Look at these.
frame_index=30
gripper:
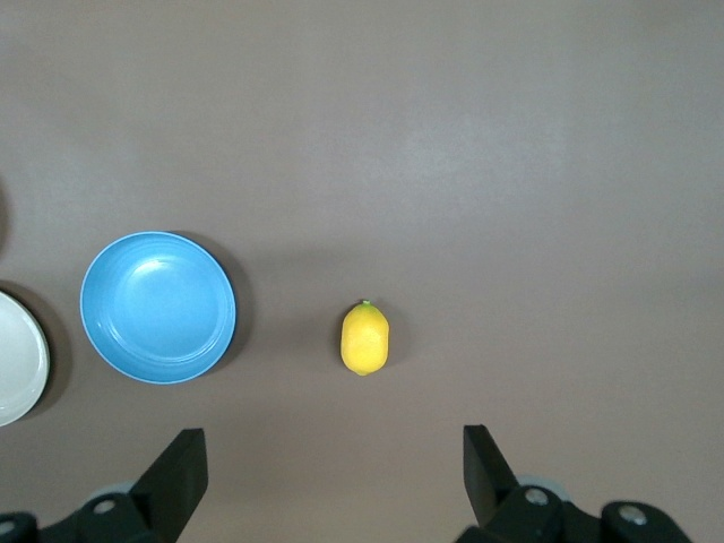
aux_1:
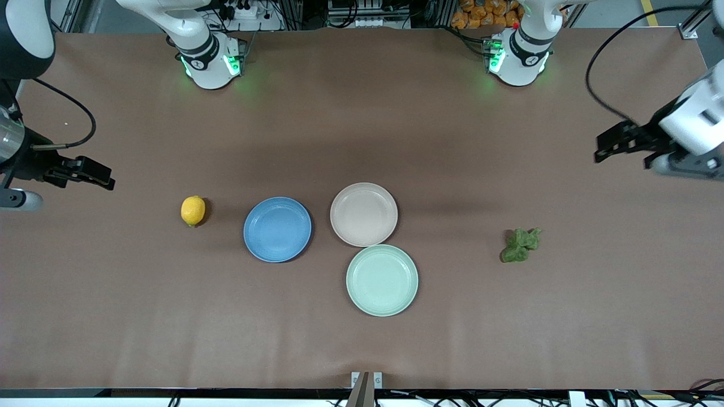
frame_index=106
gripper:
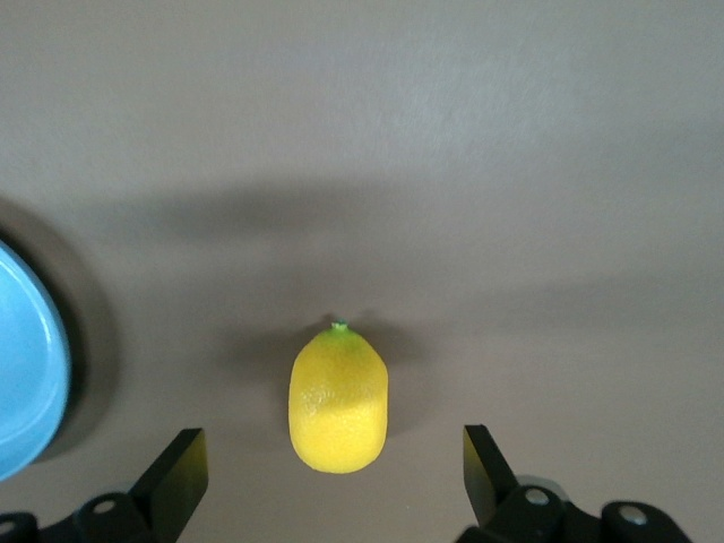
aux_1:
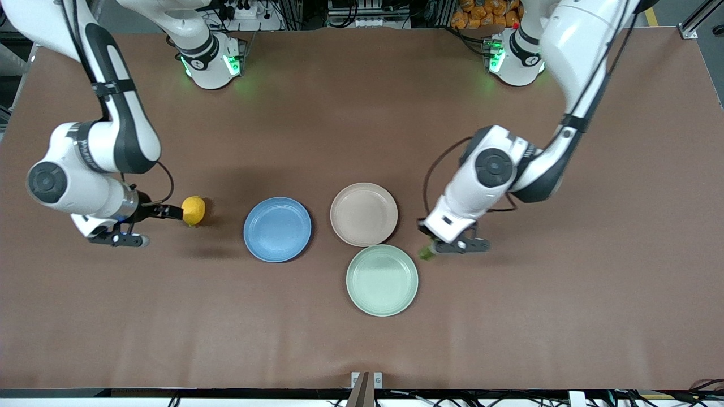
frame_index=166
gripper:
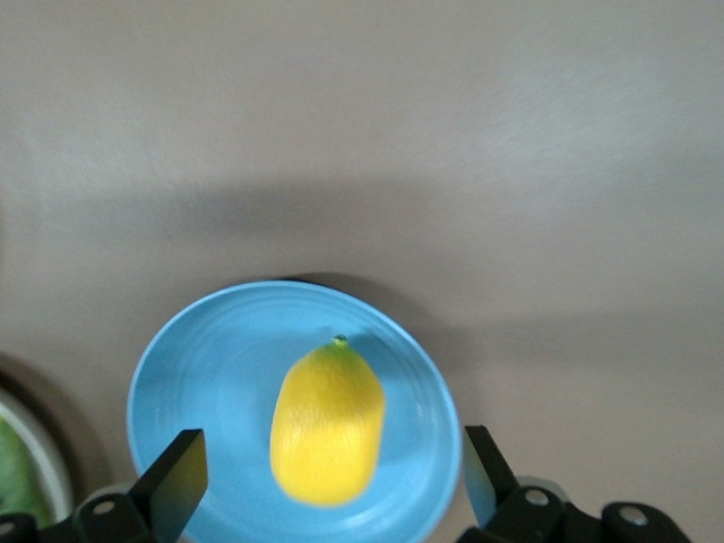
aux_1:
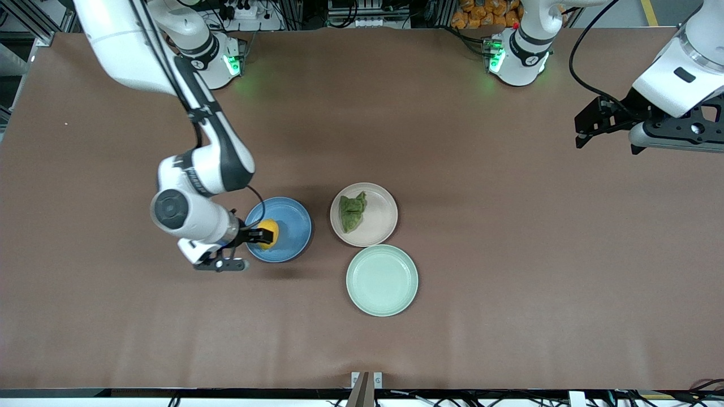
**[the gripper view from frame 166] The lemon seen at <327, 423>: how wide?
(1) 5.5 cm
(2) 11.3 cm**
(1)

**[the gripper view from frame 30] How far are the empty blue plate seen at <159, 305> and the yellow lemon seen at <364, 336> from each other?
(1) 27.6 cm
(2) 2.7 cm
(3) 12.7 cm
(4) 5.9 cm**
(1)

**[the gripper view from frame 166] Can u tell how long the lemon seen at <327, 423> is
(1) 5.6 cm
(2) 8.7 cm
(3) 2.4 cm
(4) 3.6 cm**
(2)

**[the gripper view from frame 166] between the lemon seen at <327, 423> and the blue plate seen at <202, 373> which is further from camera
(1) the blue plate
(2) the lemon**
(1)

